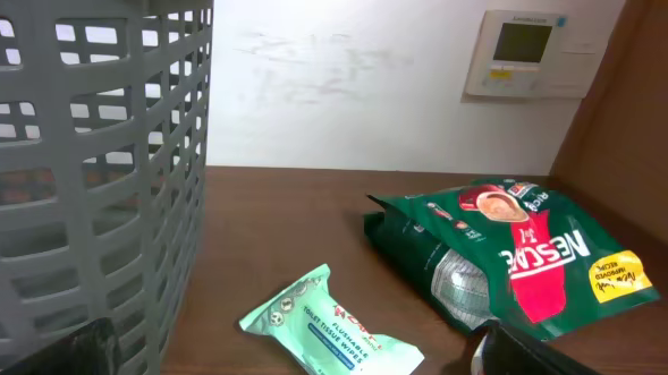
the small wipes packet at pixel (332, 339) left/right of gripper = Right.
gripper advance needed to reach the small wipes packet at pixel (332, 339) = 12.7 cm.
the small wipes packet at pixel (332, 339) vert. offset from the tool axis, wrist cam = Down 12.7 cm.
